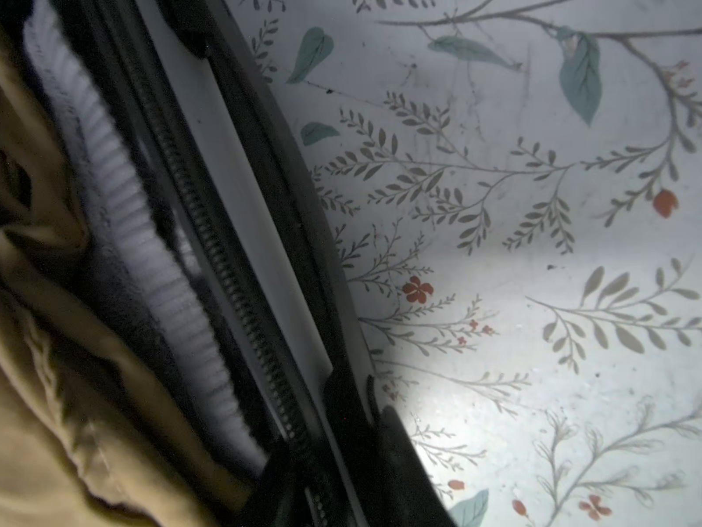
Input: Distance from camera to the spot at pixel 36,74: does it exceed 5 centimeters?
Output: yes
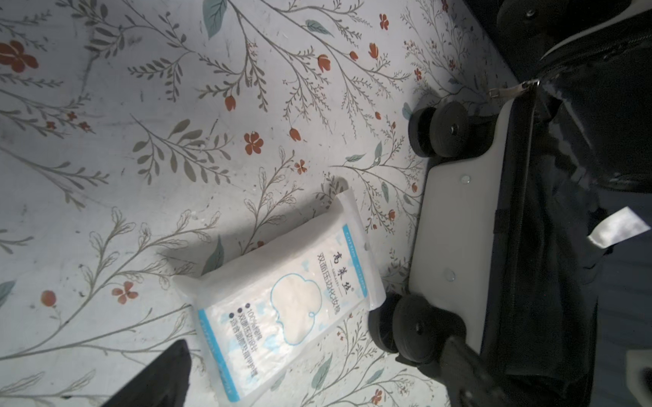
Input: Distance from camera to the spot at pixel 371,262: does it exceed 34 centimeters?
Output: no
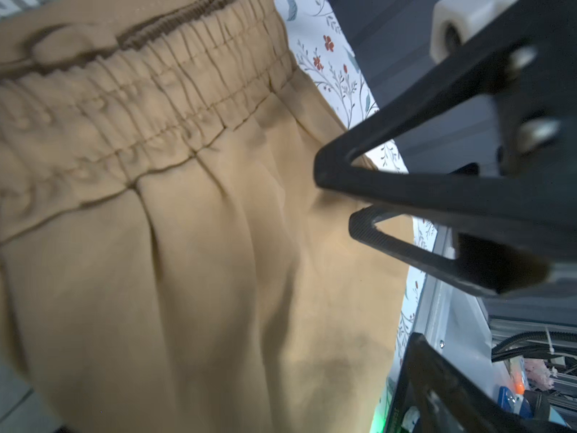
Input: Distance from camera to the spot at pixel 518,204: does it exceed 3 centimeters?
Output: yes
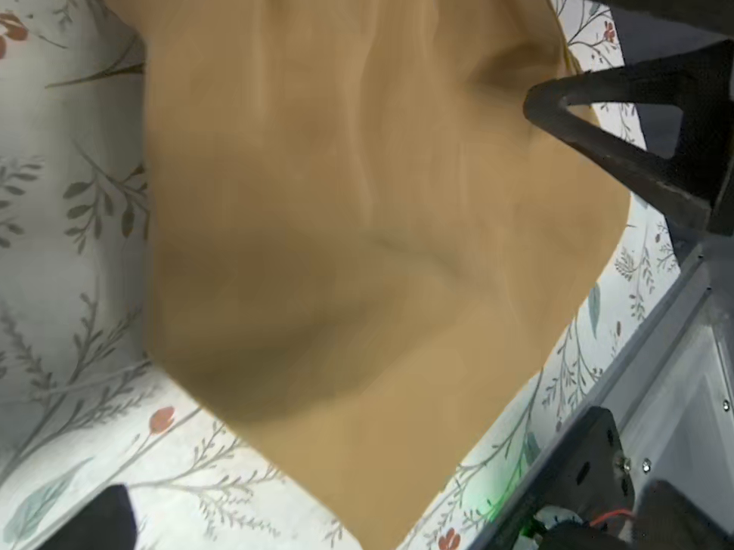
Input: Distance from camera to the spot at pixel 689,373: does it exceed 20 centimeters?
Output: yes
